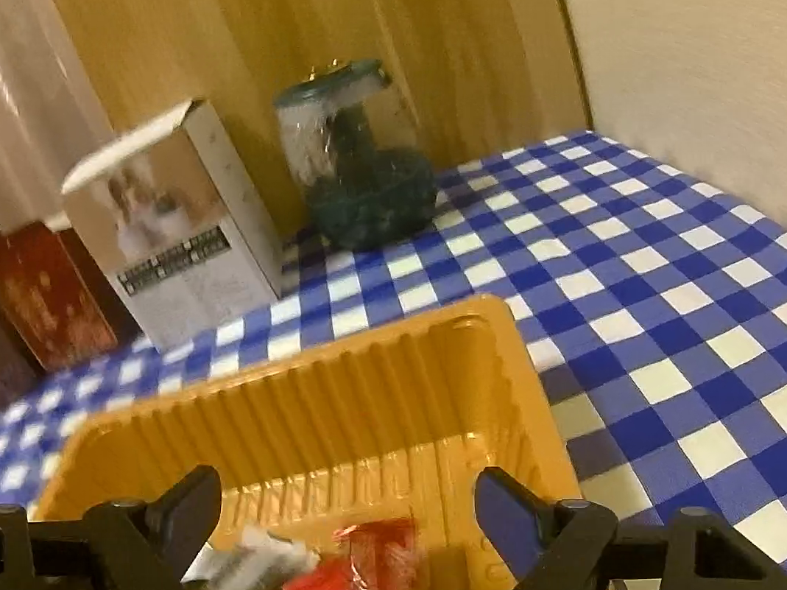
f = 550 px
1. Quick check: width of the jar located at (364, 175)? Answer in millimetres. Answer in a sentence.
The estimated width of the jar located at (364, 175) is 115 millimetres.
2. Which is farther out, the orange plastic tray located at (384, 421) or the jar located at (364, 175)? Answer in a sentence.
Between the orange plastic tray located at (384, 421) and the jar located at (364, 175), the more distant from the lens is the jar.
